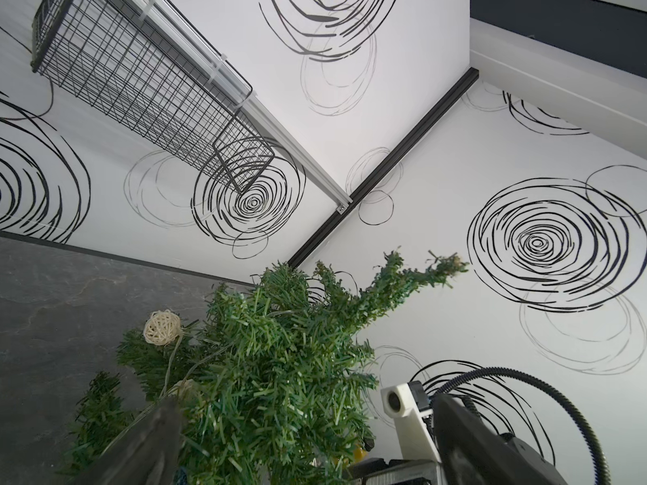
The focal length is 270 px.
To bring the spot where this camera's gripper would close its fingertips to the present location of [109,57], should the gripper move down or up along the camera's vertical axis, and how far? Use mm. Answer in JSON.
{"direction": "up", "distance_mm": 297}

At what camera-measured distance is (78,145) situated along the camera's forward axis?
16.89 inches

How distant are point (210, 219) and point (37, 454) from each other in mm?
489

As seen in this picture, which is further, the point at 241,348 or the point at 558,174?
the point at 558,174

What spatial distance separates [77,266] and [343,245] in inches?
27.78

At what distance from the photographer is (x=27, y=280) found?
1.267ft

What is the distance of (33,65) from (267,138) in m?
0.425

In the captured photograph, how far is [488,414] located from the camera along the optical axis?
0.661 metres

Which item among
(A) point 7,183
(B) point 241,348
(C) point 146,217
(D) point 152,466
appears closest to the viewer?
(D) point 152,466

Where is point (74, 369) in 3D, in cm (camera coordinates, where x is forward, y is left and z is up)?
(35.7, 35.3, -16.8)

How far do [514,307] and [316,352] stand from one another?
2.210ft

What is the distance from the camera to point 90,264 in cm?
48.9

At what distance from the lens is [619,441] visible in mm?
565

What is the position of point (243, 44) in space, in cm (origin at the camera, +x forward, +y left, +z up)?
(47.0, 14.2, 32.5)

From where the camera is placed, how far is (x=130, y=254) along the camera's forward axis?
23.64 inches

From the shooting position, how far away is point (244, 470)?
17.3 centimetres

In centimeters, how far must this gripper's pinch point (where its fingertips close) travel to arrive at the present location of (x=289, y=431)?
10.8

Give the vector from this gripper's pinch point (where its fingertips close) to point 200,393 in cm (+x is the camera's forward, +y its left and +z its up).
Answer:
(7.0, 7.1, -3.7)

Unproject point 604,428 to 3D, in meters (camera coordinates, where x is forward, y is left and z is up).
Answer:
(0.577, -0.556, -0.347)

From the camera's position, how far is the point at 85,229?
1.683 ft

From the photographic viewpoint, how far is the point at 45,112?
381mm

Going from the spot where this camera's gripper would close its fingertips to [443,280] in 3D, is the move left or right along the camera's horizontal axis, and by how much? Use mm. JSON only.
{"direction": "right", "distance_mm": 92}

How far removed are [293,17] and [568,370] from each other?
34.27 inches

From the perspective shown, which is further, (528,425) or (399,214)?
(399,214)

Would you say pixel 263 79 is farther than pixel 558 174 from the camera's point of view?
No

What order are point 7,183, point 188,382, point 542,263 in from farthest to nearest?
point 542,263
point 7,183
point 188,382

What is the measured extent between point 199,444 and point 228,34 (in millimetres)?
535
